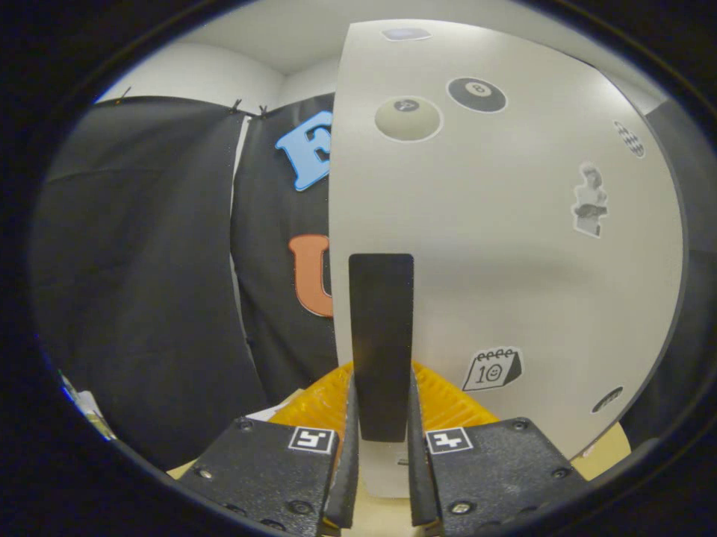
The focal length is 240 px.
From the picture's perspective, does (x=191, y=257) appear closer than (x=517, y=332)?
No

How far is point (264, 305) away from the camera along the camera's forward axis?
101.2 centimetres

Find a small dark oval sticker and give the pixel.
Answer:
(607, 399)

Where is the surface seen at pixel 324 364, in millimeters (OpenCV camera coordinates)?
(-145, 441, 914)

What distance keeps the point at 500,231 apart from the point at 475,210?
2.2 cm

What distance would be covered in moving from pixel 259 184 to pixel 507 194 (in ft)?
3.617

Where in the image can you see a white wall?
(194, 71)

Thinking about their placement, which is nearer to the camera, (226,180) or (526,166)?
(526,166)

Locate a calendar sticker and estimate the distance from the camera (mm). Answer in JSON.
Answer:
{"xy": [491, 368], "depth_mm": 141}

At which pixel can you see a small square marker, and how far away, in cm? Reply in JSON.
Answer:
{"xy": [311, 439], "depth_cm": 6.0}

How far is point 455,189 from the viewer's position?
0.138m

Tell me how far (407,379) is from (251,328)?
112.1cm

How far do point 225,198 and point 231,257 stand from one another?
1.057ft

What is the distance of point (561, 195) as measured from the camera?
0.119 meters

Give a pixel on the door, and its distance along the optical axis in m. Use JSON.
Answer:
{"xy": [493, 253], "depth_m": 0.136}

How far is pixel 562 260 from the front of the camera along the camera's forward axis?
0.124 meters

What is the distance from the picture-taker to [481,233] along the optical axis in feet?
0.448

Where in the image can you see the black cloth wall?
[143,283]

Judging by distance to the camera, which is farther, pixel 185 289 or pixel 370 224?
pixel 185 289

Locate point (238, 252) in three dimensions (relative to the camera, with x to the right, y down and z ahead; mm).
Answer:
(-556, -89, 1037)

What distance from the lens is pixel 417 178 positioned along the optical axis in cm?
14.3

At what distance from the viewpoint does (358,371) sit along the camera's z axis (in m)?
0.120

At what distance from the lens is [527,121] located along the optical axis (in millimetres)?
117
